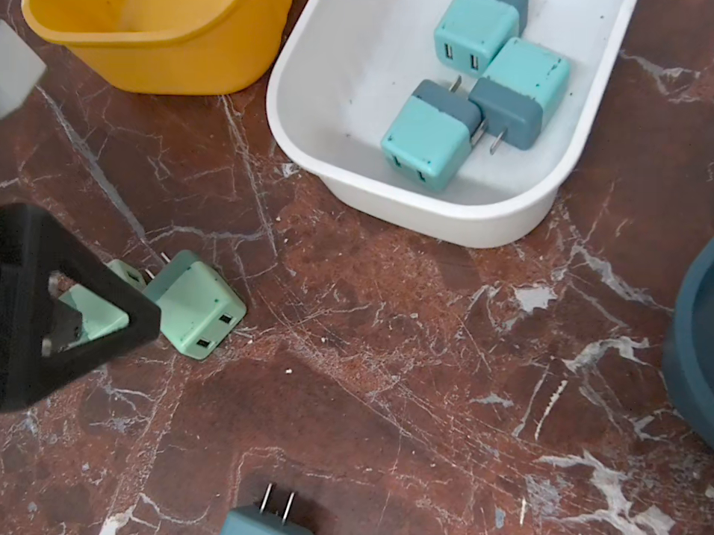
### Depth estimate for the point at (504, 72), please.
28.4 centimetres

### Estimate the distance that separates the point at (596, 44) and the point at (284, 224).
21.7 centimetres

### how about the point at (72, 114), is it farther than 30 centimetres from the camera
yes

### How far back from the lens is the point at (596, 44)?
30.4 centimetres

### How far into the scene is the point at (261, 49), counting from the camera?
34.7 centimetres

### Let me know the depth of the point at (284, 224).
32.4 centimetres

